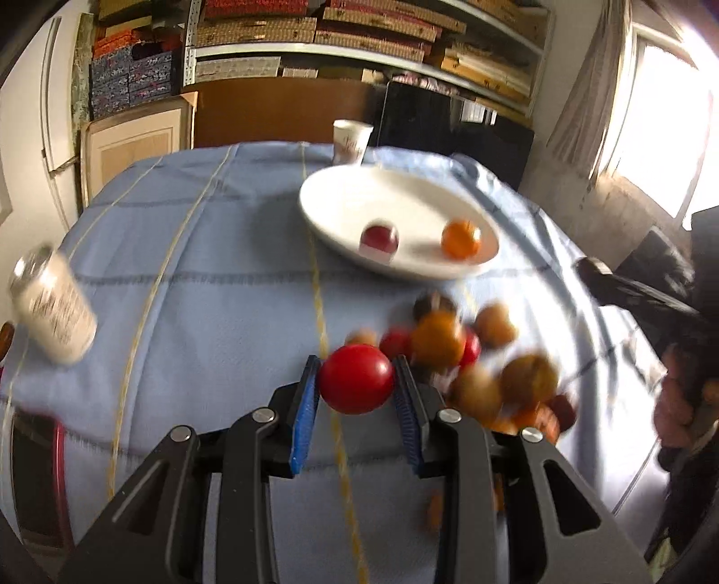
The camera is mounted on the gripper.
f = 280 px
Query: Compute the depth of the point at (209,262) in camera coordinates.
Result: 249 millimetres.
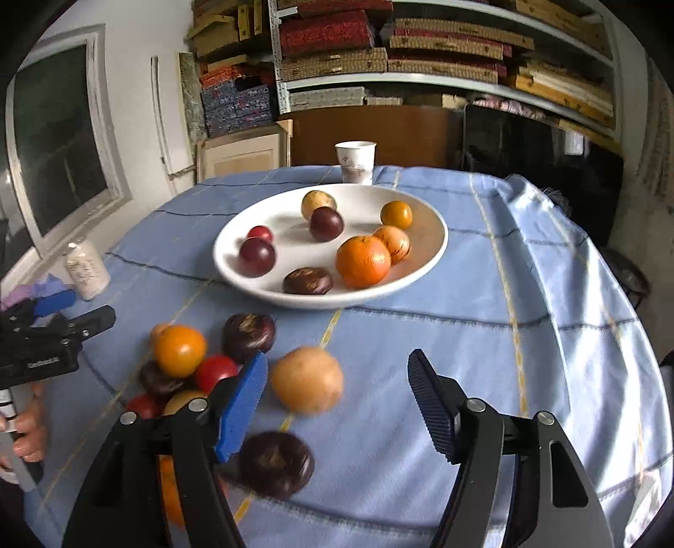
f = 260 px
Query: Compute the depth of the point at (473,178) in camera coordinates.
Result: 481 millimetres.
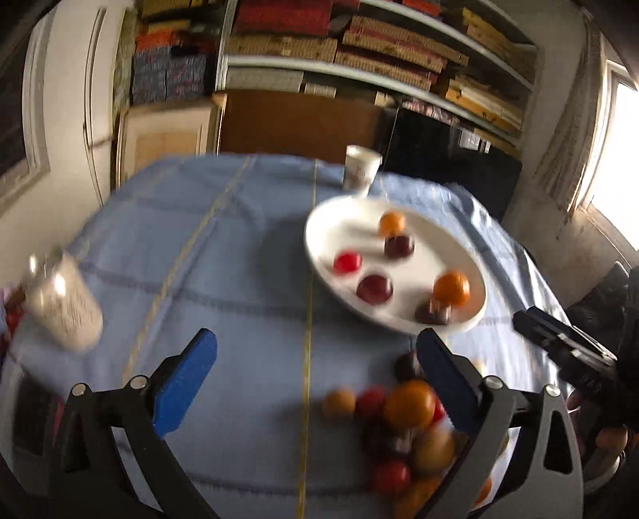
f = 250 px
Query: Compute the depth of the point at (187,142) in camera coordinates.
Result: 1022 millimetres.
